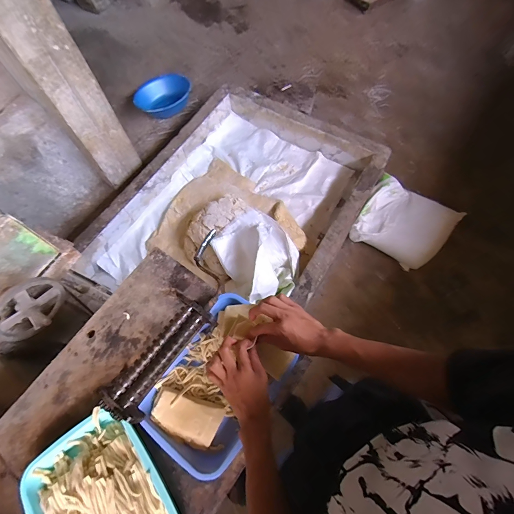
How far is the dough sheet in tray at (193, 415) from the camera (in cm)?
59.4
